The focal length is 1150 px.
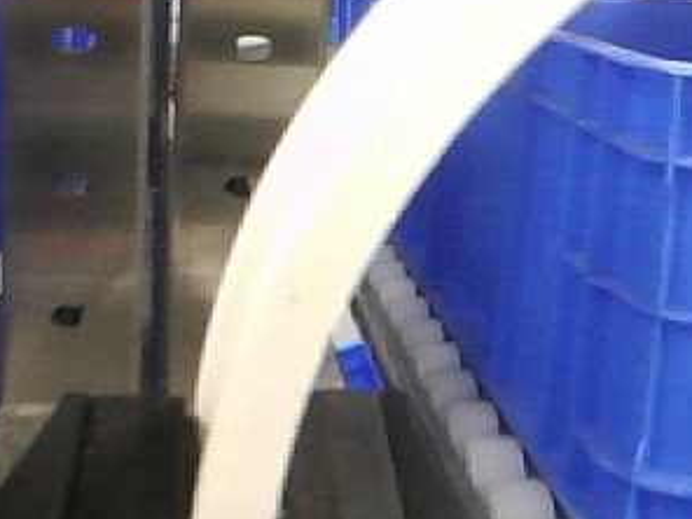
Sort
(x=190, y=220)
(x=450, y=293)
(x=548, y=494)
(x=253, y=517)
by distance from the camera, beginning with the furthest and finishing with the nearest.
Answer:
(x=450, y=293) → (x=548, y=494) → (x=190, y=220) → (x=253, y=517)

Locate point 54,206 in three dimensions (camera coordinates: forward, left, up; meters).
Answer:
(0.360, 0.092, 0.016)

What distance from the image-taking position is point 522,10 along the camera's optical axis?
0.090 meters

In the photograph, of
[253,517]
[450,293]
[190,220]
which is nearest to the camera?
[253,517]

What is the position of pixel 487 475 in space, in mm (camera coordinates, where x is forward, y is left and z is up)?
(479, -55, -85)

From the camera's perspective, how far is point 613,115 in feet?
1.306

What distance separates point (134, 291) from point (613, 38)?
0.495 metres

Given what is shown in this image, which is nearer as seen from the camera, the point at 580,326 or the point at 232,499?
the point at 232,499

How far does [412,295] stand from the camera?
0.642 metres

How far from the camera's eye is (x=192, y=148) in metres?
0.361

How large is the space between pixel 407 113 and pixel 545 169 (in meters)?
0.378

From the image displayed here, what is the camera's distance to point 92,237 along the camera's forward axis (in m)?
0.366

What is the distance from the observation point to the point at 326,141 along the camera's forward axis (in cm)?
9.7

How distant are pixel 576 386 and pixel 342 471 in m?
0.341

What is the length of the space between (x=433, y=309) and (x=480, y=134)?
4.62 inches

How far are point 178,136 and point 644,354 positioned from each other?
6.51 inches

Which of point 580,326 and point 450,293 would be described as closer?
point 580,326

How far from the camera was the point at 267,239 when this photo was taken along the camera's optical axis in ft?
0.324

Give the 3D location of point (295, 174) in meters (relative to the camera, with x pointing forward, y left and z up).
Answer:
(0.100, 0.004, 0.007)

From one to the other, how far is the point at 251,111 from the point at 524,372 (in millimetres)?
181

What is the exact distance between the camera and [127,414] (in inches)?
4.28

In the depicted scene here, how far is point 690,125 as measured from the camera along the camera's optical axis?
365mm

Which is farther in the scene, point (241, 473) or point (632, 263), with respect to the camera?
point (632, 263)
